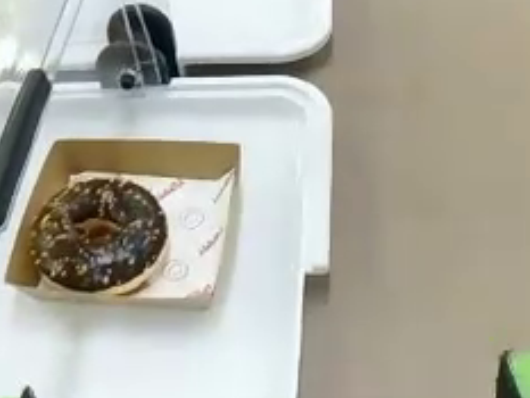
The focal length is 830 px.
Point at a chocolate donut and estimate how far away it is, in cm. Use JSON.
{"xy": [98, 242], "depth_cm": 54.4}
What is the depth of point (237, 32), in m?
0.70
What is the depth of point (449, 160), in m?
0.59
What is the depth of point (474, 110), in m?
0.62
